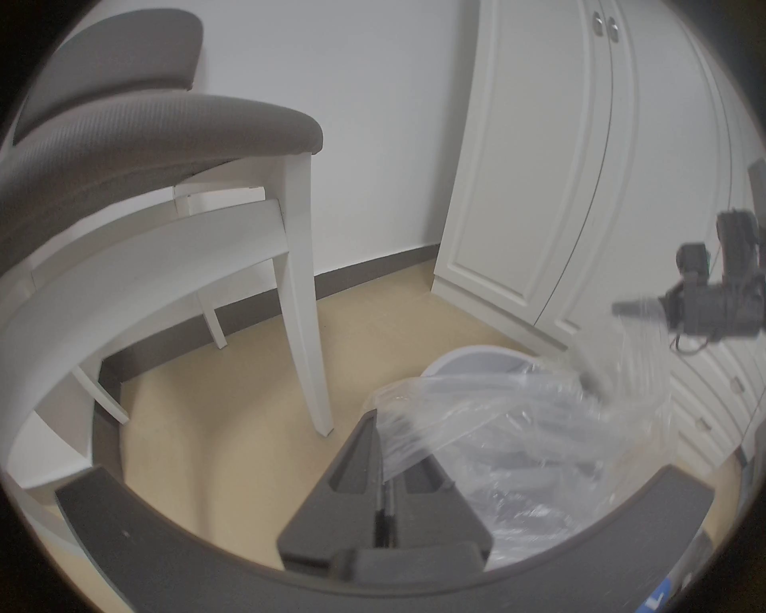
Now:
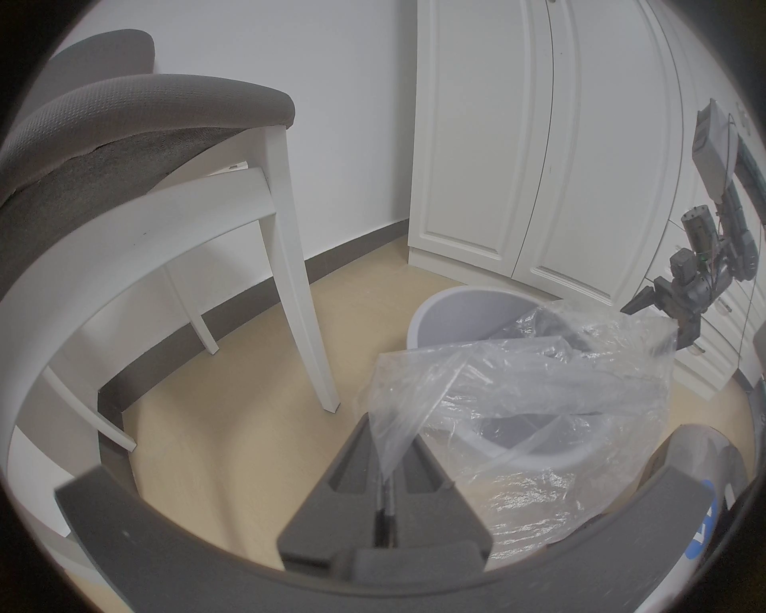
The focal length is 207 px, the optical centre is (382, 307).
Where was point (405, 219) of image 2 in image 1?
[435, 244]
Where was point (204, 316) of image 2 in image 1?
[217, 311]
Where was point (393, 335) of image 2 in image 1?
[402, 367]
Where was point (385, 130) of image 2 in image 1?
[429, 151]
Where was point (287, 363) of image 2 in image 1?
[289, 375]
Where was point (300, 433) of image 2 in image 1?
[288, 450]
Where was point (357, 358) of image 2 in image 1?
[360, 385]
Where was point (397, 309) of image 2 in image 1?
[410, 339]
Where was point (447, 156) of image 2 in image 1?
[488, 189]
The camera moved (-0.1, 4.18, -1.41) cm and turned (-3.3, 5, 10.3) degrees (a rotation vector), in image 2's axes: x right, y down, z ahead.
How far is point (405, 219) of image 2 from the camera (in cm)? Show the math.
In image 1: (435, 244)
Lens distortion: small
With the camera's turn undone = (435, 244) rotated by (3.3, -5, -10.3) degrees = (404, 225)
Disparity in y = 225 - 219 = 6 px, too small to triangulate
Depth by eye ≈ 109.7 cm
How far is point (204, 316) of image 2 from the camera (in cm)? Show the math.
In image 1: (217, 311)
Lens distortion: too large to triangulate
Depth by eye ≈ 43.3 cm
